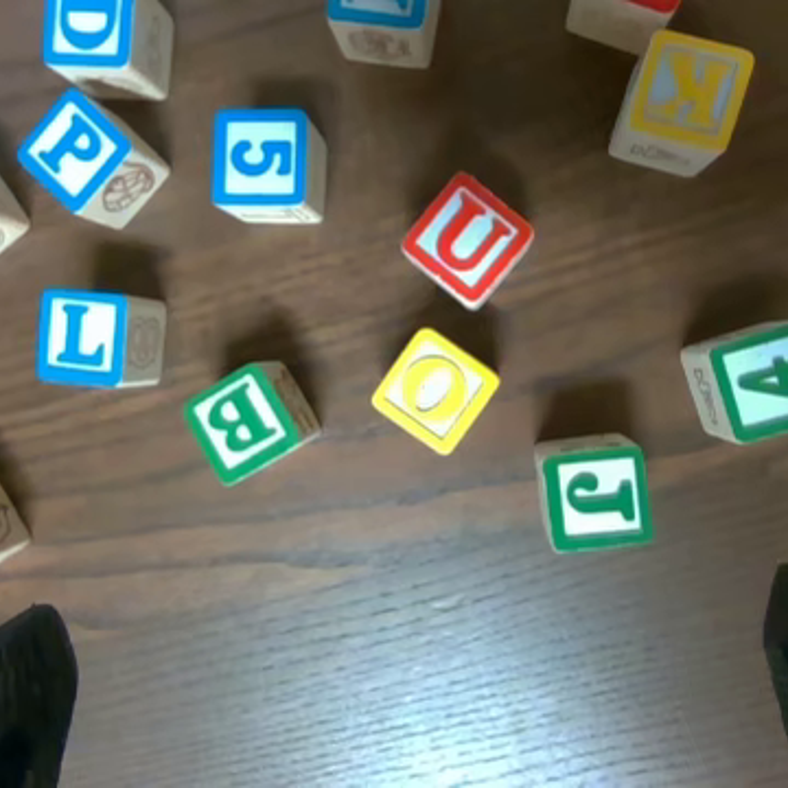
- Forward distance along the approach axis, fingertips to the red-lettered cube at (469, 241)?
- 145mm
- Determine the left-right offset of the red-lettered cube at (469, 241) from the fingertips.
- Right by 22mm
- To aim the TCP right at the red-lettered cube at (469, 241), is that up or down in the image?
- Up
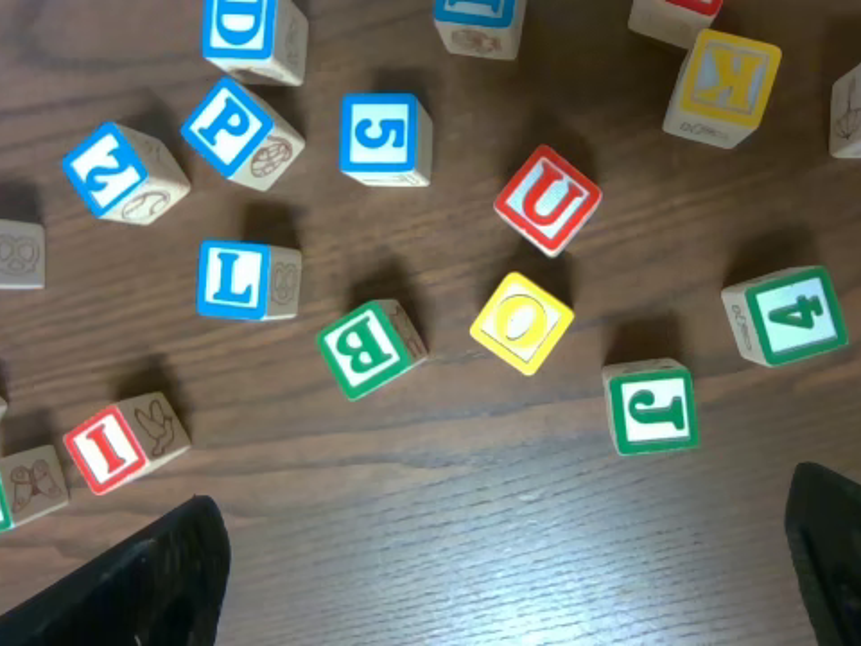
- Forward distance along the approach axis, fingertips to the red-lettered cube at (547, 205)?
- 145mm
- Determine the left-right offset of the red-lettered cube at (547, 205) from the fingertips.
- Right by 22mm
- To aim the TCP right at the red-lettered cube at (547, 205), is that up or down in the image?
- Up
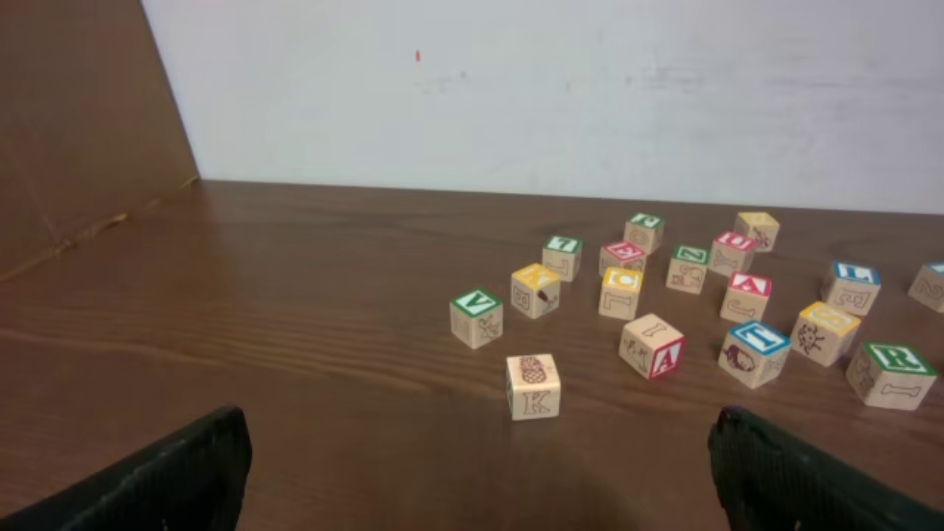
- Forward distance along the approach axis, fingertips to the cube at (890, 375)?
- 165mm
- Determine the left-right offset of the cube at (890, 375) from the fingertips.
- Right by 259mm
